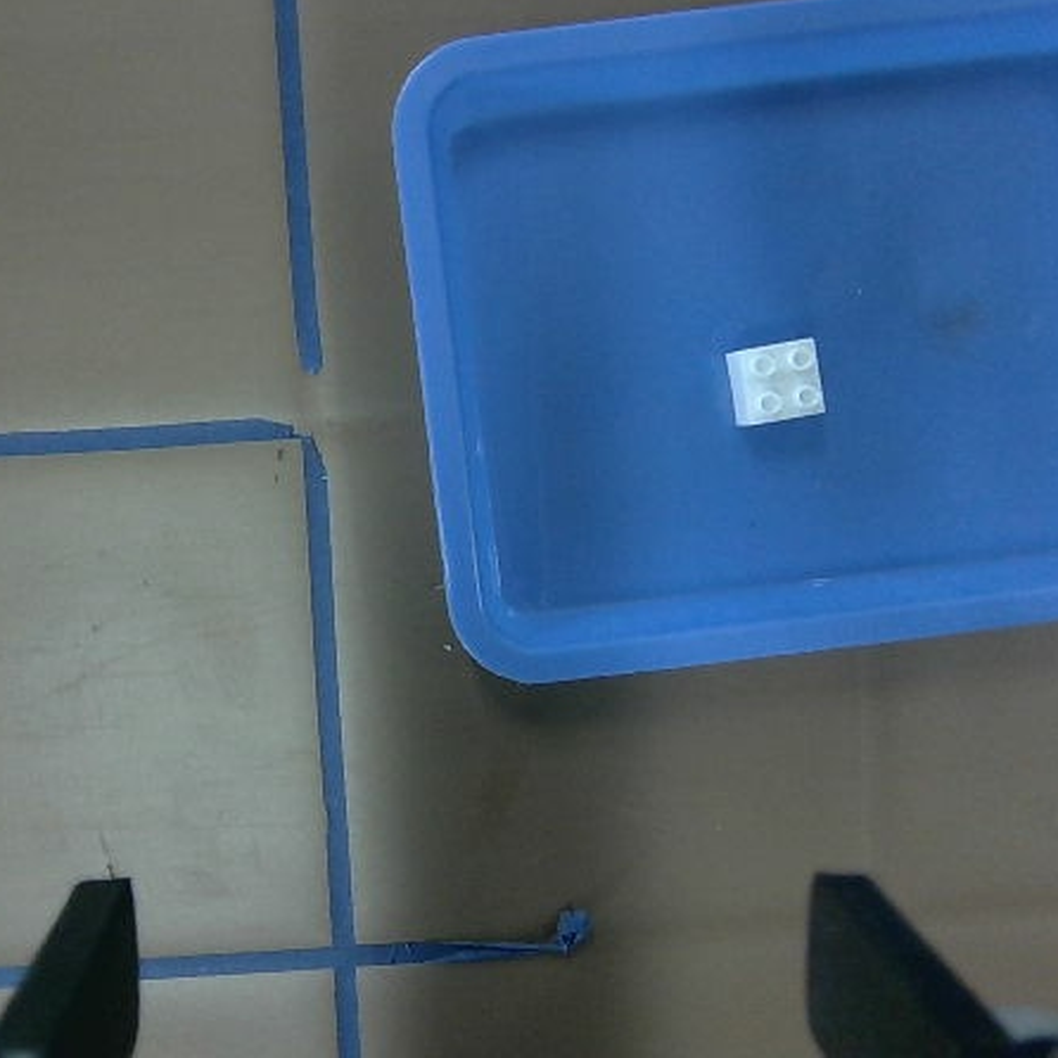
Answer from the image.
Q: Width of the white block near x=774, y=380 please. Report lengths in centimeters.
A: roughly 3.8 cm
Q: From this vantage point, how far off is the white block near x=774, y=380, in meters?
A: roughly 0.463 m
